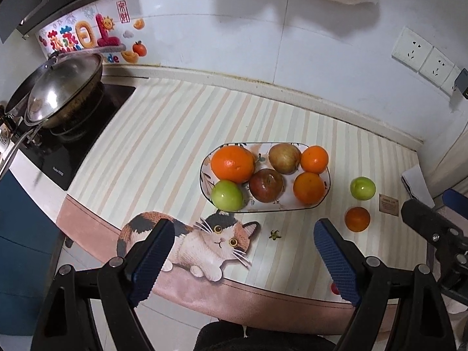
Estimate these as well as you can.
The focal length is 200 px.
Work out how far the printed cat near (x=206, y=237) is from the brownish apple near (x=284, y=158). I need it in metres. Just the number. 0.215
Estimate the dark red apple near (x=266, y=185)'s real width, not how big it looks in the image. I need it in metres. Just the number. 0.064
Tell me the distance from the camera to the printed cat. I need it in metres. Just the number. 0.363
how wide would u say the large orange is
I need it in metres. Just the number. 0.082
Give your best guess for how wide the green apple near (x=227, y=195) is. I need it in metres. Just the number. 0.060
